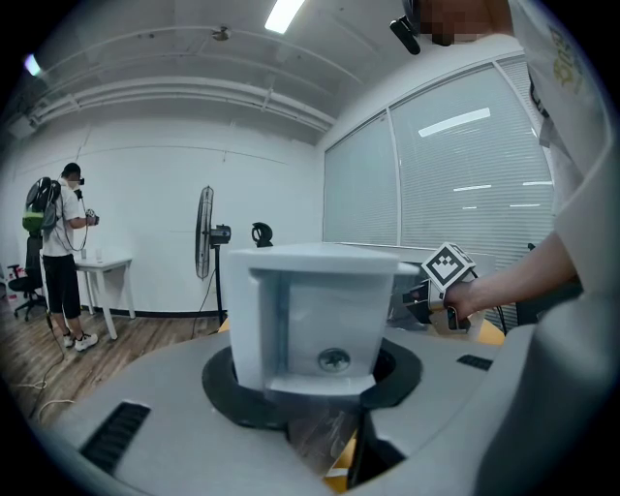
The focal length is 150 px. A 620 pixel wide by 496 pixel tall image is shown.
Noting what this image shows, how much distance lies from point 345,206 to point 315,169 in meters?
0.988

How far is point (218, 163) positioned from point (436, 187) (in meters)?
2.263

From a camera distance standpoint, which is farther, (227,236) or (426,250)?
(227,236)

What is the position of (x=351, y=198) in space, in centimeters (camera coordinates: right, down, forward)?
(43.7, -53.5, 153.7)

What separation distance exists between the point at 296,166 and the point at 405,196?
5.261 feet

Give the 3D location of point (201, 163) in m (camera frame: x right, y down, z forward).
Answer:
(-1.365, -1.036, 1.418)

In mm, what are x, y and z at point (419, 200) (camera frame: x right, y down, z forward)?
(805, -347, 917)

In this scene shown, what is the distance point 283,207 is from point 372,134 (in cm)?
138.5

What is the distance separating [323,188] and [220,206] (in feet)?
4.527

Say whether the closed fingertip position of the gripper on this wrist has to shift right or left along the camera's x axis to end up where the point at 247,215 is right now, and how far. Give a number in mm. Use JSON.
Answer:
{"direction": "left", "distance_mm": 802}

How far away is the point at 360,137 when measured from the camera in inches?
54.42

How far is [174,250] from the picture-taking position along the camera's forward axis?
4.361 ft

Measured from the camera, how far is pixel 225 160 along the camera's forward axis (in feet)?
5.123

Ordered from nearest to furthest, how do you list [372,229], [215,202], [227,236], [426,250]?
1. [426,250]
2. [227,236]
3. [372,229]
4. [215,202]

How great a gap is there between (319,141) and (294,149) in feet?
1.447

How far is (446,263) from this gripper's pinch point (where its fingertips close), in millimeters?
258

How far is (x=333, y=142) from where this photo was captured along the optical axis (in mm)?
1752

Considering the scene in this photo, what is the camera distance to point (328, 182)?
1.887 metres

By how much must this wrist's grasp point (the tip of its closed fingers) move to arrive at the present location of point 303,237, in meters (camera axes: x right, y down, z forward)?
(-0.115, -0.179, 1.938)

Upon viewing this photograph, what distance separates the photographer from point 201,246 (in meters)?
1.212

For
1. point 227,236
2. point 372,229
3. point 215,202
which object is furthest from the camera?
point 215,202

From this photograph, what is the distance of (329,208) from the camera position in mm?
1857

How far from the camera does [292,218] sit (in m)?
1.982

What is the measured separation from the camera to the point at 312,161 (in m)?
2.133

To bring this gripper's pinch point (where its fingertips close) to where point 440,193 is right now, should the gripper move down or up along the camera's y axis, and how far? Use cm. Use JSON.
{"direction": "up", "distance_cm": 42.2}

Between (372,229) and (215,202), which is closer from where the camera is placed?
(372,229)
